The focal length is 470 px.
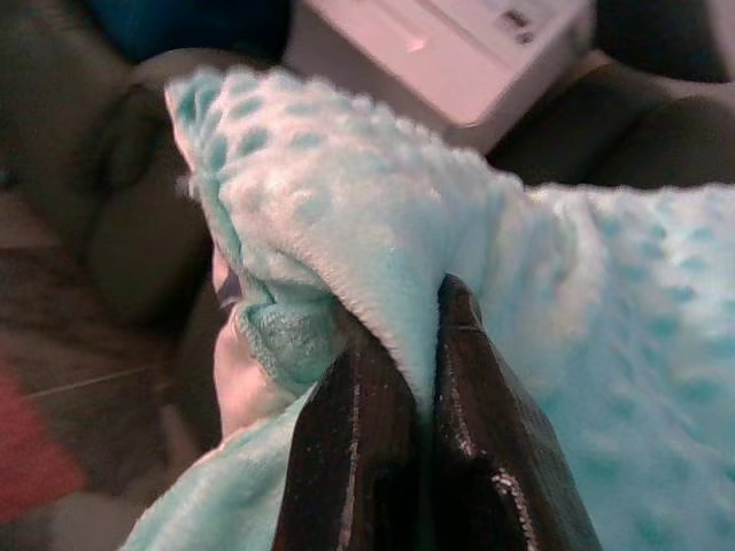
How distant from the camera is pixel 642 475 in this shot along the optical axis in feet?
0.321

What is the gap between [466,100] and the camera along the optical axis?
530 mm

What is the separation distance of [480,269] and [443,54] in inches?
19.39

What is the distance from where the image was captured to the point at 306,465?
0.061m

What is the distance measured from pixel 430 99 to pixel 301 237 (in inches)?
19.80

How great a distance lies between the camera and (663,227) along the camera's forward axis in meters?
0.160

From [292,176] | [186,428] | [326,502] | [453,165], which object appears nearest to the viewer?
[326,502]

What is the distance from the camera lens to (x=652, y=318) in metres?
0.137

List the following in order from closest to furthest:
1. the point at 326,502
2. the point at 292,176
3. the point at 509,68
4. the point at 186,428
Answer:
the point at 326,502, the point at 292,176, the point at 509,68, the point at 186,428

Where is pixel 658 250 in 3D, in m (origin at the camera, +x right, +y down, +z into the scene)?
(0.094, -0.010, 0.155)

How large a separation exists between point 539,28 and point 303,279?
52.6cm

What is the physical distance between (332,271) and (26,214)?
1.102m

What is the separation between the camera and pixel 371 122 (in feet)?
0.413

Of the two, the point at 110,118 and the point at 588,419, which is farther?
the point at 110,118

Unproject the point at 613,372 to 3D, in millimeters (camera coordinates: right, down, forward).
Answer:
(58, 23, 115)

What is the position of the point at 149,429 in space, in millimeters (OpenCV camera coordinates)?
(-413, 273, 840)

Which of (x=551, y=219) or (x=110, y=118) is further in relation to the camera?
(x=110, y=118)

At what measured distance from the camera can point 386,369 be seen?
69 millimetres

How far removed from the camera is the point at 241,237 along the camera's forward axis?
4.29 inches

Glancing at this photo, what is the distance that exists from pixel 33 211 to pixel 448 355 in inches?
42.73

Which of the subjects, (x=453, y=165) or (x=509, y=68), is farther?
(x=509, y=68)

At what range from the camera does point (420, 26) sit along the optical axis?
1.745 feet

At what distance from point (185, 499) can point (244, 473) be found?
11 millimetres
